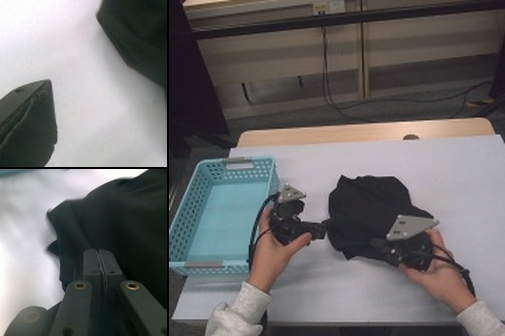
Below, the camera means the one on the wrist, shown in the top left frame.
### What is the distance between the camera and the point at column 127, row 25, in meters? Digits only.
0.188

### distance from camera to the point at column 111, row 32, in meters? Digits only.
0.196

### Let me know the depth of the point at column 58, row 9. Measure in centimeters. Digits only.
21.4

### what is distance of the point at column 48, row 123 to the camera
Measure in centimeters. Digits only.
9.6

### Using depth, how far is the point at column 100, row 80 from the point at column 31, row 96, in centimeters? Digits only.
9.8

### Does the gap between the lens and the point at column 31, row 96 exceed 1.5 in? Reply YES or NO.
YES.

